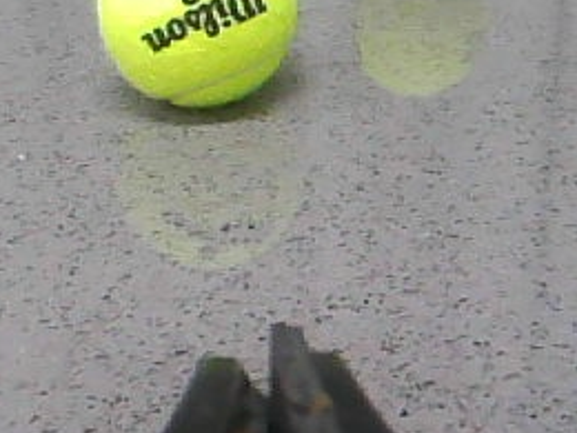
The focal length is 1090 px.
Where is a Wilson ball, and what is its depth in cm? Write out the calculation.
Location: (198, 3)
Endpoints: (98, 6), (298, 6)
Apparent size = 298 - 98 = 200 px
Actual size ≈ 6.5 cm
Depth = focal length * actual size / apparent size = 1090 * 6.5 / 200 = 35.4 cm
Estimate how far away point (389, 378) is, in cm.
23.4
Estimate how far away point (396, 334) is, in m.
0.249
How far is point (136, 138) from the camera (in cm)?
35.6
